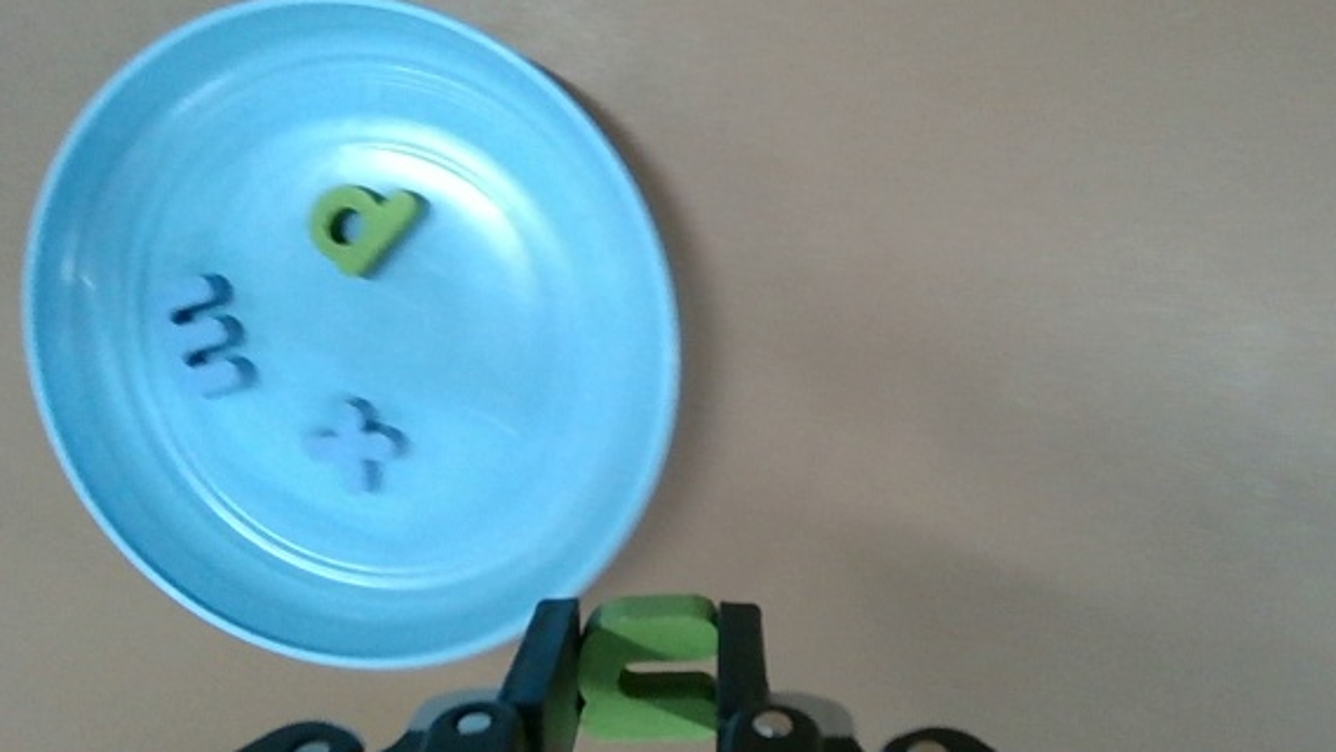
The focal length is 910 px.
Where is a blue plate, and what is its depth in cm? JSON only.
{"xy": [353, 327], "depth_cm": 28.5}
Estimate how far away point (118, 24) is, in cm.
28.2
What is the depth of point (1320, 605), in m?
0.28
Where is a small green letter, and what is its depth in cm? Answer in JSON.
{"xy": [358, 226], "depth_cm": 27.8}
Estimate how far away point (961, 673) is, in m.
0.29
